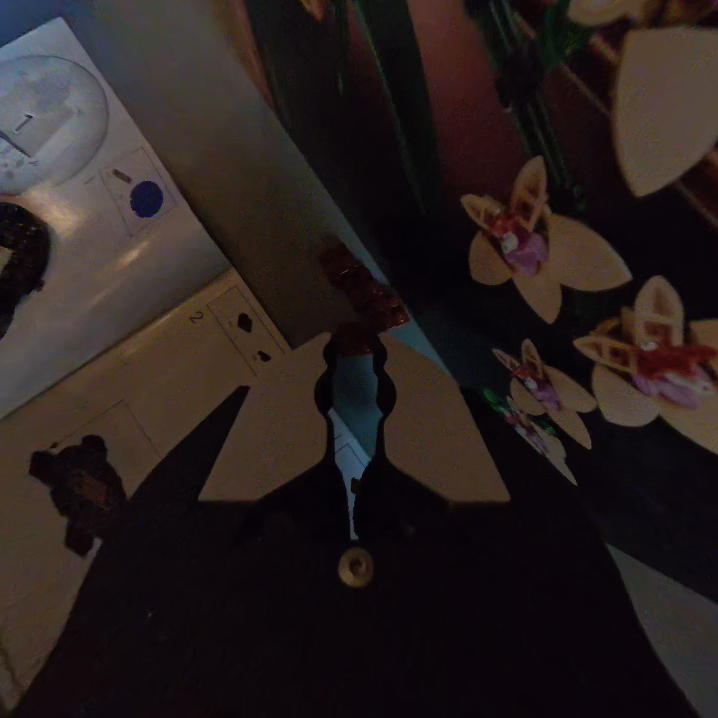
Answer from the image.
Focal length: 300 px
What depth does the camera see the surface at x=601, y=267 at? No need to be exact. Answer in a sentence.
The range from the camera to the surface at x=601, y=267 is 5 centimetres.
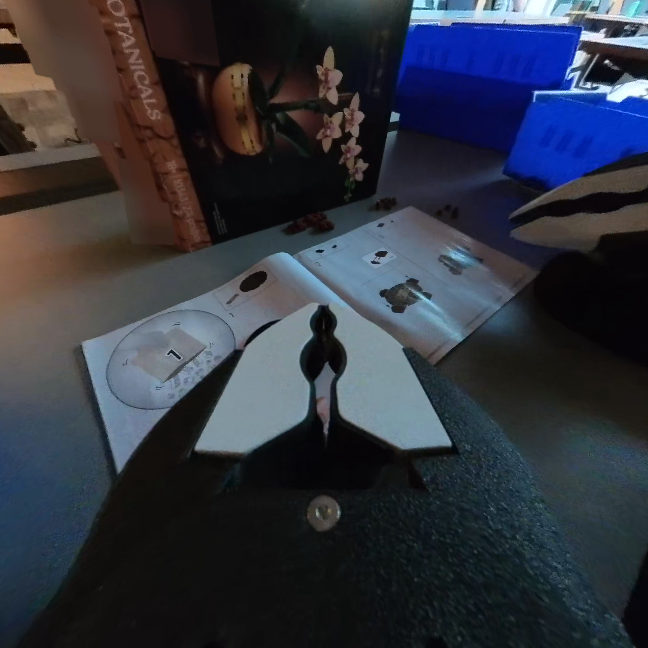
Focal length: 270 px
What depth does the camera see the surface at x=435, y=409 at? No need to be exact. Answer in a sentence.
The range from the camera to the surface at x=435, y=409 is 7 centimetres.
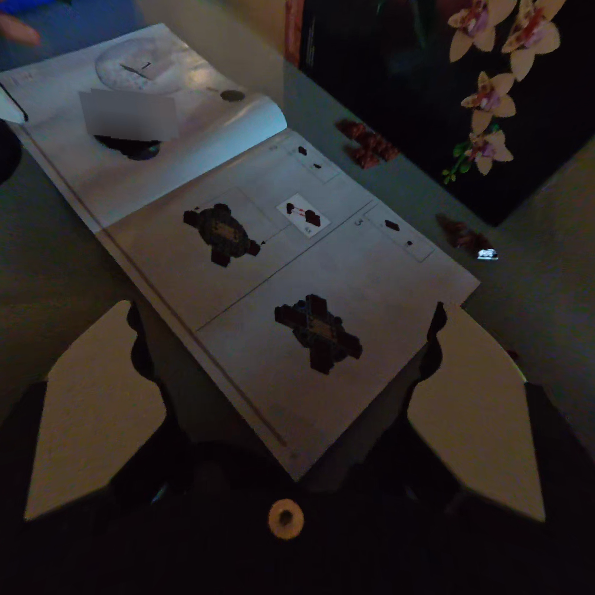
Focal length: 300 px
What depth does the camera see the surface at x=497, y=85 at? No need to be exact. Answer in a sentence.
The range from the camera to the surface at x=497, y=85 is 19 centimetres.
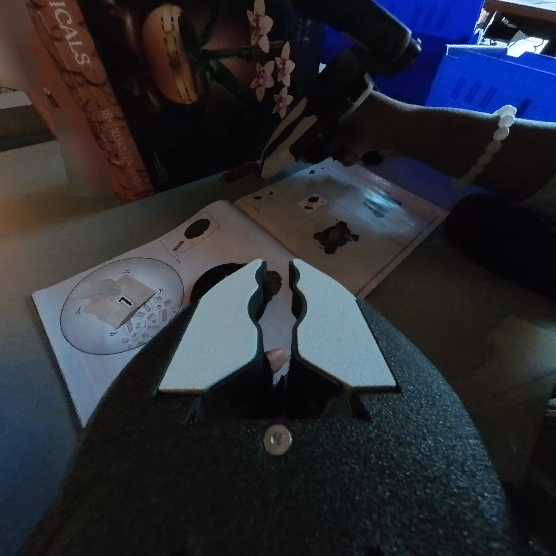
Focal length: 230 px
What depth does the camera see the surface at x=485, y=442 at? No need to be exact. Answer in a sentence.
The range from the camera to the surface at x=485, y=442 is 15 centimetres.
